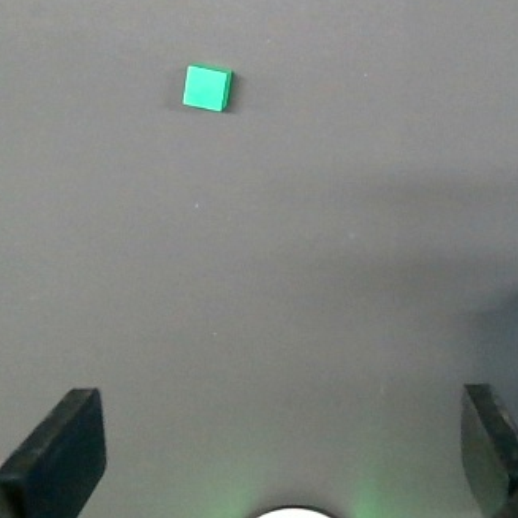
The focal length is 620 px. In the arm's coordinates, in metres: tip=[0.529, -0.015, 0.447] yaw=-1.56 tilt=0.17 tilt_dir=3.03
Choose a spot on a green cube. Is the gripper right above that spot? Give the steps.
Green cube: at (208, 84)
Where the gripper would land: (321, 143)
Error right in the picture: about -0.101 m
Error up in the picture: about 0.061 m
Picture right, in the arm's axes = (cos(yaw), sin(yaw)) = (cos(-1.56), sin(-1.56)) = (0.011, -1.000)
Picture up, in the arm's axes = (-sin(yaw), cos(yaw)) = (1.000, 0.011)
Move = error right * picture right + error up * picture up = -0.101 * (0.011, -1.000) + 0.061 * (1.000, 0.011) = (0.060, 0.102) m
Target = tip + move = (0.529, -0.015) + (0.060, 0.102) = (0.589, 0.087) m
Distance to move = sqrt(0.060^2 + 0.102^2) = 0.118 m
Lined up (within 0.02 m)? 0.118 >= 0.02, so no
